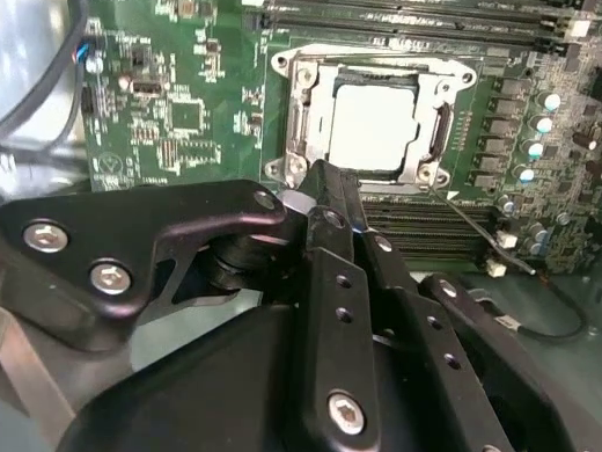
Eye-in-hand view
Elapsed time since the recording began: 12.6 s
Query: How far back from the lens is the cpu at (373,125) in metres? Tell me briefly.
Result: Its depth is about 0.231 m.
Query: Depth of the spot at pixel (361,145) from the viewer in metres? Tell me briefly.
Result: Looks like 0.236 m.
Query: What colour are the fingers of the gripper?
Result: The gripper's fingers are black.
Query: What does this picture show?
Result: A black, multi-jointed robotic gripper reaches over a computer motherboard with a processor in its socket, memory slots on either side and cables nearby.
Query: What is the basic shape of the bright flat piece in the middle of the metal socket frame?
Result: It is roughly square.
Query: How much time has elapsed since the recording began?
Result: 12.6 seconds have elapsed since the recording began.
